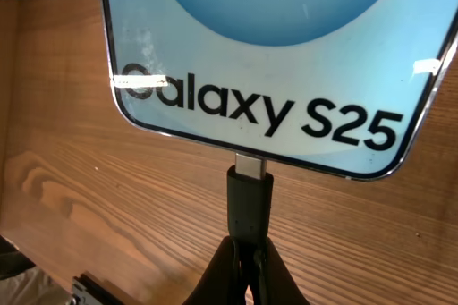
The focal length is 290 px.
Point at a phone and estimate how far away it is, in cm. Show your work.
Location: (284, 72)
Endpoints: (111, 81), (440, 81)
Apparent span = 440 - 111 = 329 px
Real span ≈ 7.2 cm
Depth = focal length · real span / apparent span = 290 · 7.2 / 329 = 6.3 cm
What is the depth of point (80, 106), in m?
0.547
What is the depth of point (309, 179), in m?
0.311
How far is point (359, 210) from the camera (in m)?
0.284
